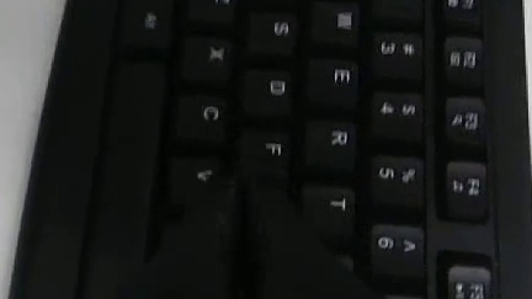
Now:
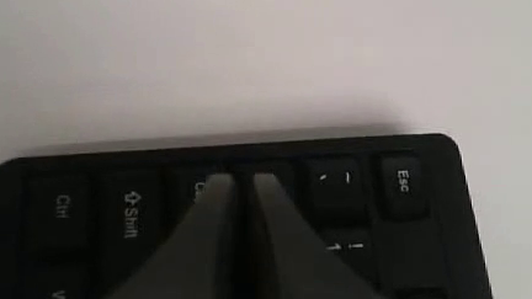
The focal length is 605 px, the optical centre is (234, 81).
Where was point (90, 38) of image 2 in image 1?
out of view
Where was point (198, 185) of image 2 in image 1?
out of view
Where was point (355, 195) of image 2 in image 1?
out of view
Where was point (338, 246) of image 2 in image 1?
out of view
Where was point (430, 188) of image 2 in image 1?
out of view
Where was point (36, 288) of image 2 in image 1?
out of view
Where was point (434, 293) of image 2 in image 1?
out of view
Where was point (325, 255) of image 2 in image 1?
on the gripper
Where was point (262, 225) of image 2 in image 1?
on the gripper
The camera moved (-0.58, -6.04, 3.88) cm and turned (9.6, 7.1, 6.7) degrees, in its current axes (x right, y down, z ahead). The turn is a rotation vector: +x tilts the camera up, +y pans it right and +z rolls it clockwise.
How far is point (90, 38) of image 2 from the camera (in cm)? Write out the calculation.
Match in image 1: out of view, so can't triangulate
Estimated depth ≈ 20.4 cm
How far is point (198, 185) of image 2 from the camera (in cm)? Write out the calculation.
Match in image 1: out of view, so can't triangulate
Estimated depth ≈ 16.7 cm
